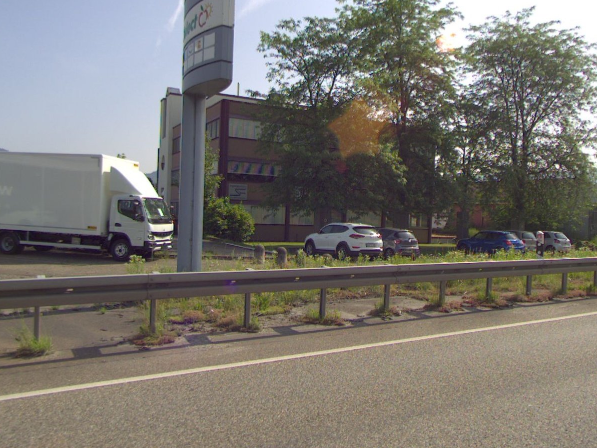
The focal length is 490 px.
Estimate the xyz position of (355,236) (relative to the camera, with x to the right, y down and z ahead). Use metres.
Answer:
(2.44, 0.52, 21.32)

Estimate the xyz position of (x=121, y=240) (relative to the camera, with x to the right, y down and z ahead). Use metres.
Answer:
(-5.96, 0.52, 16.42)

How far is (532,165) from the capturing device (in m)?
38.0

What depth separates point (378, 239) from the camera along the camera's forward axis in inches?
865

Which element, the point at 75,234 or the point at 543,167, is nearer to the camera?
the point at 75,234

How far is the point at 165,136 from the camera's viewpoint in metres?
49.1

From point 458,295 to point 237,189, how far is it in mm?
27565

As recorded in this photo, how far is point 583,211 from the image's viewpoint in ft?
141

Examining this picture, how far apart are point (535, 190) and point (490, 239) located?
1000 centimetres

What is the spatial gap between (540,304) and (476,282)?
224cm

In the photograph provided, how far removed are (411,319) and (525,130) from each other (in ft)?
117

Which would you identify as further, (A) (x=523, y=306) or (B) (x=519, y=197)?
(B) (x=519, y=197)

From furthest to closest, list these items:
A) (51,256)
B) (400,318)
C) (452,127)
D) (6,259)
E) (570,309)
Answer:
(452,127) > (51,256) > (6,259) > (570,309) > (400,318)

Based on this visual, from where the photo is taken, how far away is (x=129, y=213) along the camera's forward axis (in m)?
16.4

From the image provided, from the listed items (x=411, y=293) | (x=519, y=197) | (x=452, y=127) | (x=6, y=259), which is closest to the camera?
(x=411, y=293)

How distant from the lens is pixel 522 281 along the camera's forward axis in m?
10.6

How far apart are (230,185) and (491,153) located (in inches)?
743

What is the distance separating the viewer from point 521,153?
118 ft

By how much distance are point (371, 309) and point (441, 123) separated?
993 inches

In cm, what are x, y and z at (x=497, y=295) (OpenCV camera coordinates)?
(386, 133, 972)

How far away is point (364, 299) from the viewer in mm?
9327

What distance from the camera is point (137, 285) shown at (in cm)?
578

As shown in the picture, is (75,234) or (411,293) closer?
(411,293)
